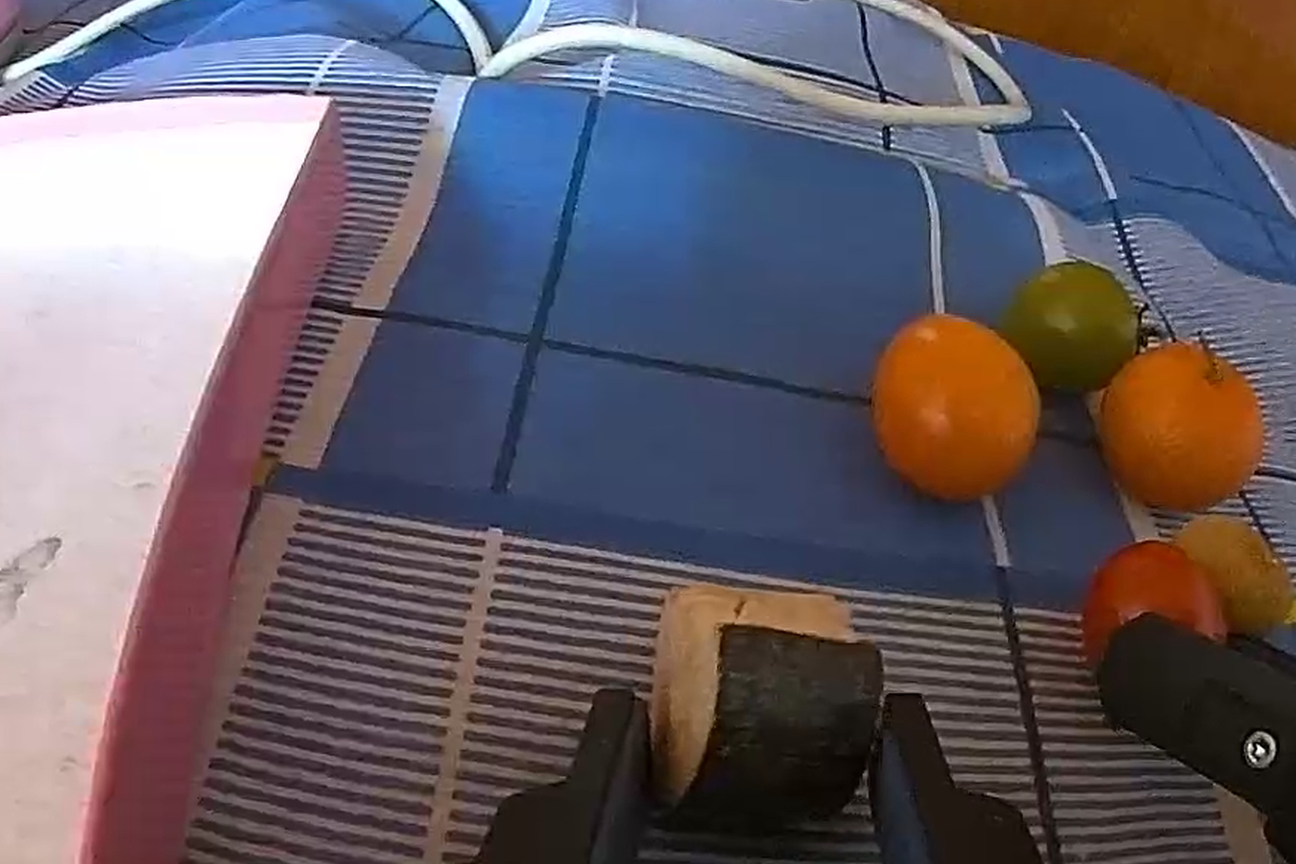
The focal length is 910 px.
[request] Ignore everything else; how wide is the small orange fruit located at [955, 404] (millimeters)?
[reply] 33 millimetres wide.
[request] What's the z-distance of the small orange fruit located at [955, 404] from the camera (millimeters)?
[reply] About 168 millimetres from the camera.
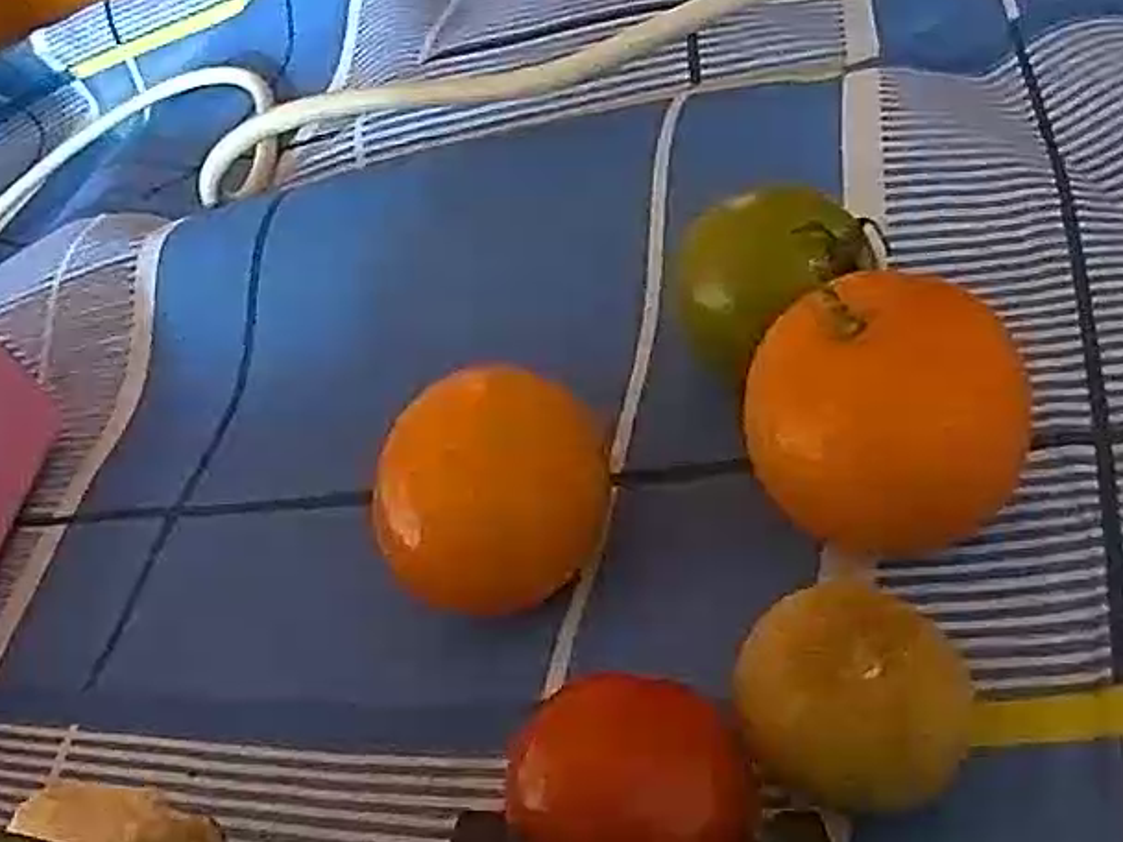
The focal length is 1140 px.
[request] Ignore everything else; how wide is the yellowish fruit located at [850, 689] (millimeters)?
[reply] 28 millimetres wide.
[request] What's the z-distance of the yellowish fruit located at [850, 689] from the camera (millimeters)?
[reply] About 120 millimetres from the camera.
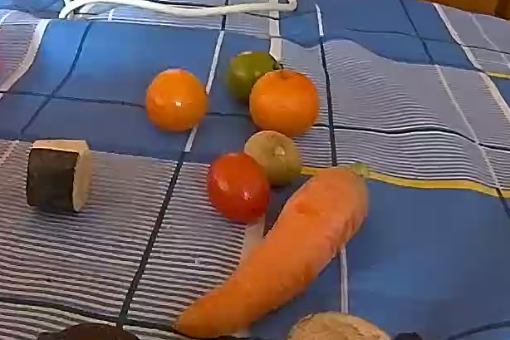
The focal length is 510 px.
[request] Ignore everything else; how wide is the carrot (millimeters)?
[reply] 24 millimetres wide.
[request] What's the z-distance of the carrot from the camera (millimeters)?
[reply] About 197 millimetres from the camera.
